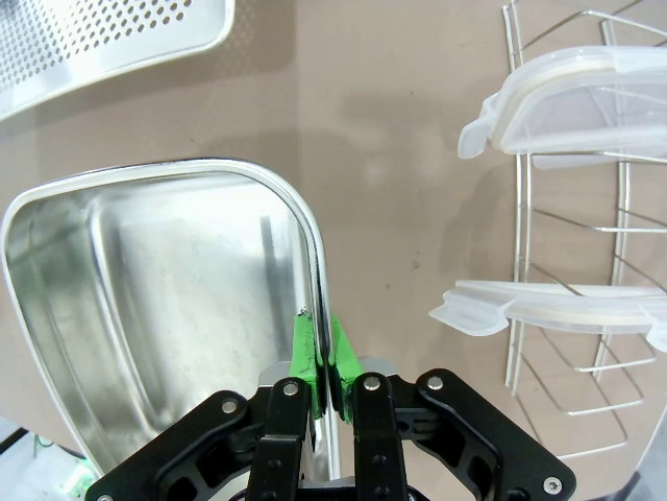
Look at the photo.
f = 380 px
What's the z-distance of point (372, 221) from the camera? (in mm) 266 millimeters
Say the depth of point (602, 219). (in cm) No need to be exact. 23 centimeters
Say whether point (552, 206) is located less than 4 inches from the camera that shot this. No
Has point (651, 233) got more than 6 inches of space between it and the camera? Yes
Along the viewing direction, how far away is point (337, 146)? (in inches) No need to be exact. 10 inches
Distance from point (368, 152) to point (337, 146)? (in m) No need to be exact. 0.02 meters
